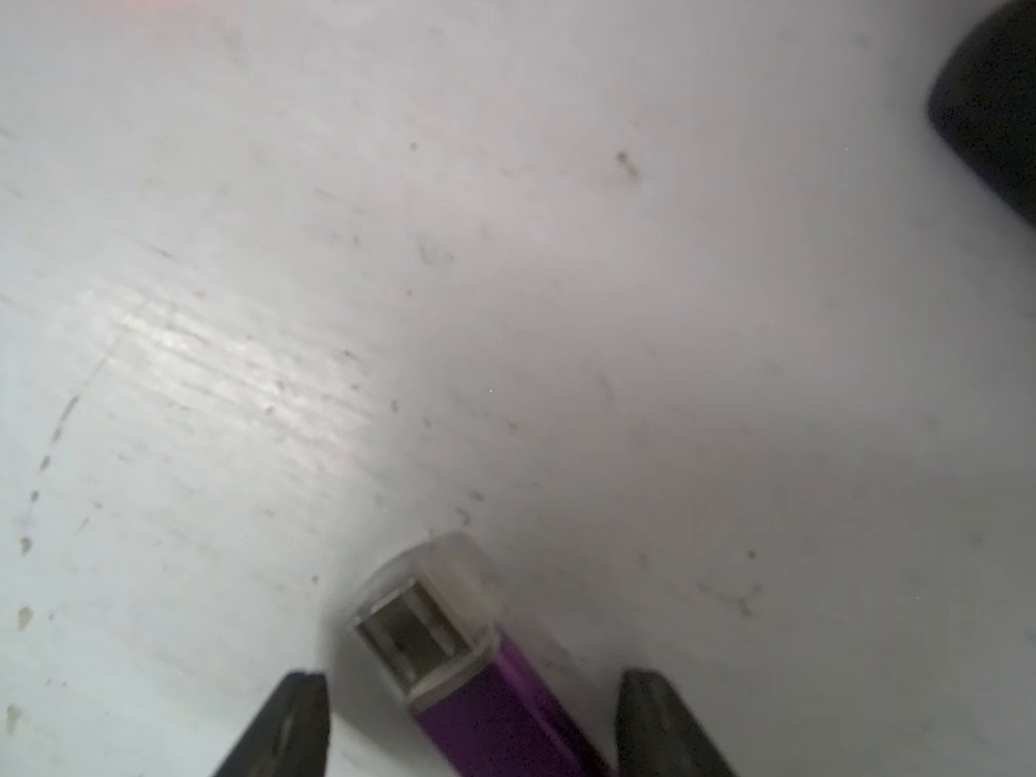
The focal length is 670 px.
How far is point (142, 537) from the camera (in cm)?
10.0
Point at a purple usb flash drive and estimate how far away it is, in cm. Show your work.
Pixel: (482, 703)
Opposite edges: (439, 751), (546, 686)
Size in the image = √((546 - 439)² + (751 - 686)²) = 125 px
Actual size ≈ 1.7 cm
Distance = focal length × actual size / size in the image = 670 × 1.7 / 125 = 9.1 cm
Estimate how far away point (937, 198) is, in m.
0.08
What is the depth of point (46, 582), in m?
0.10
